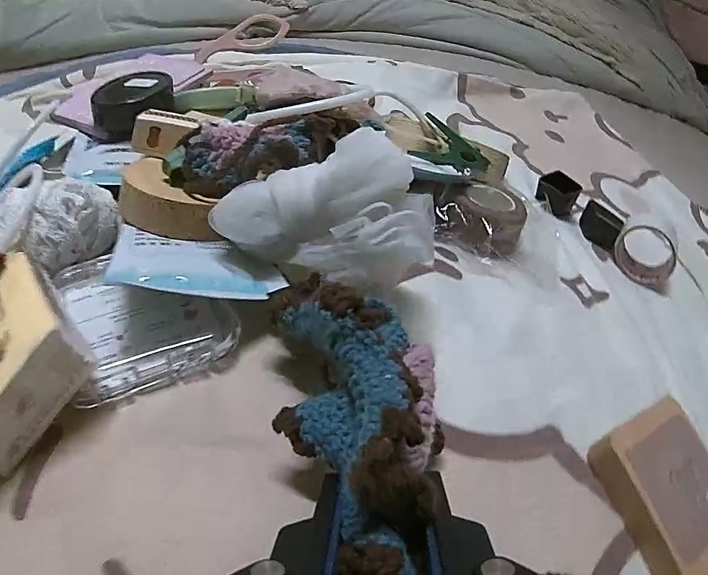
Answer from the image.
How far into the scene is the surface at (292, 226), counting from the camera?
15.7 centimeters.
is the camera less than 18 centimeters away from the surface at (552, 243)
Nope.
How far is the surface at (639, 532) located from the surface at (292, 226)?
17.1 centimeters.
